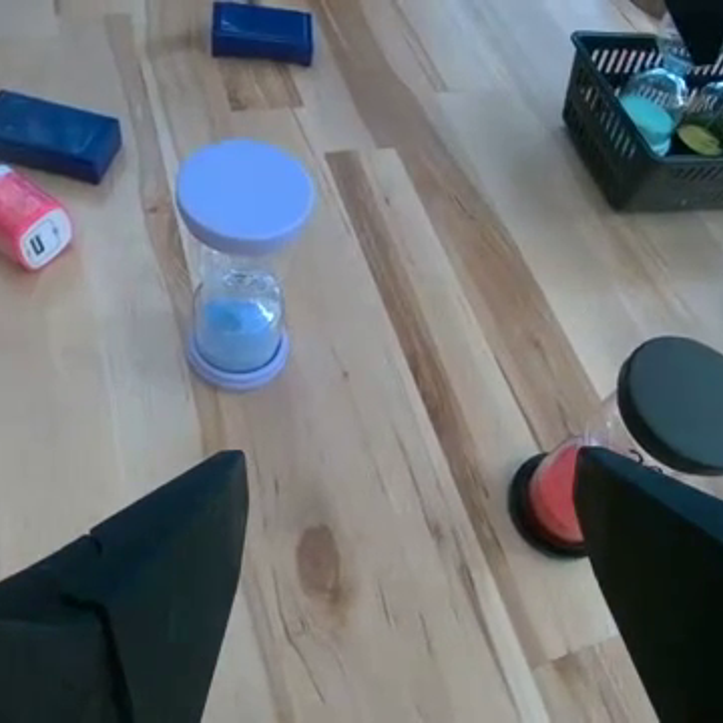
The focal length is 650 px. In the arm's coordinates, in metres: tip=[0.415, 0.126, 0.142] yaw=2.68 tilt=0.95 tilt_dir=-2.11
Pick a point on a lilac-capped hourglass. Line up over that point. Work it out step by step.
Lilac-capped hourglass: at (244, 262)
Going straight down, the gripper lands at: (346, 640)
Error right in the image ≈ -0.045 m
Error up in the image ≈ 0.103 m
Image right, in the arm's axes = (cos(yaw), sin(yaw)) = (cos(2.68), sin(2.68)) = (-0.895, 0.445)
Image up, in the arm's axes = (-sin(yaw), cos(yaw)) = (-0.445, -0.895)
Move = error right × image right + error up × image up = -0.045 × (-0.895, 0.445) + 0.103 × (-0.445, -0.895) = (-0.006, -0.112) m
Target = tip + move = (0.415, 0.126) + (-0.006, -0.112) = (0.409, 0.014) m
Distance to move = √((-0.006)² + (-0.112)²) = 0.112 m
Lined up to begin with (within 0.02 m)? 0.112 ≥ 0.02, so no
